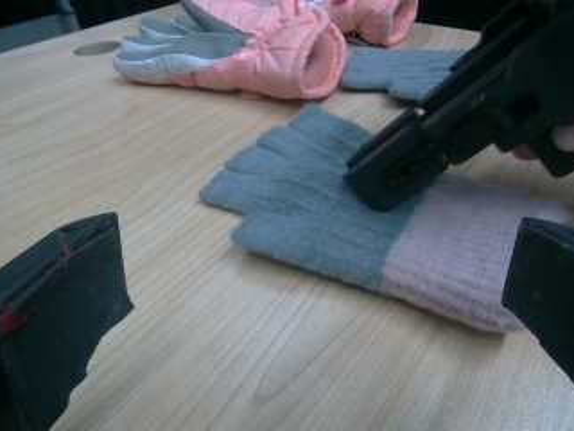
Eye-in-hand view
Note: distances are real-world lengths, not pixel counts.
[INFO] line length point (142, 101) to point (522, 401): 30.4 centimetres.
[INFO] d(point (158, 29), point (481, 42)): 29.3 centimetres.
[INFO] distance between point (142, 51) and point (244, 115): 13.2 centimetres.
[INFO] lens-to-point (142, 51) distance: 33.7 centimetres.
